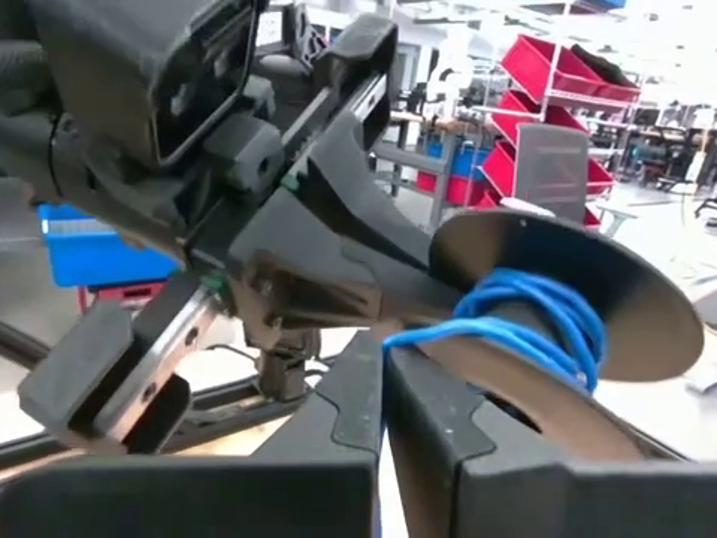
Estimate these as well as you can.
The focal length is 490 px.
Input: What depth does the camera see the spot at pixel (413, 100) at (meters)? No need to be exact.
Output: 3.78
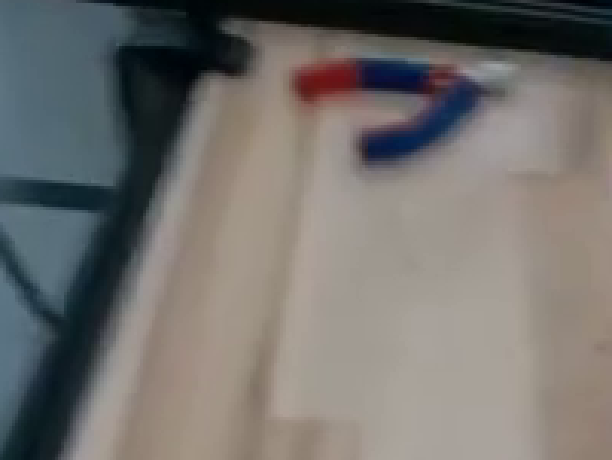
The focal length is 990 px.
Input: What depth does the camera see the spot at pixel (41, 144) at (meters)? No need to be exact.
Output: 1.84
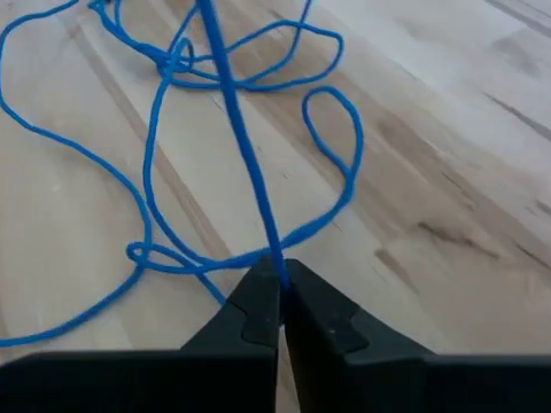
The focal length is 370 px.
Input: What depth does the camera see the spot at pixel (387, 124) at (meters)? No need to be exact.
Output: 0.17
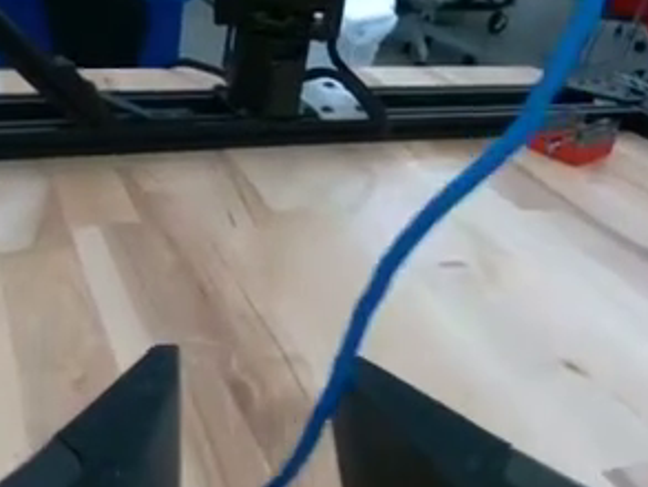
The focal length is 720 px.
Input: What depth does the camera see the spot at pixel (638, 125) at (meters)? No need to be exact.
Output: 0.71
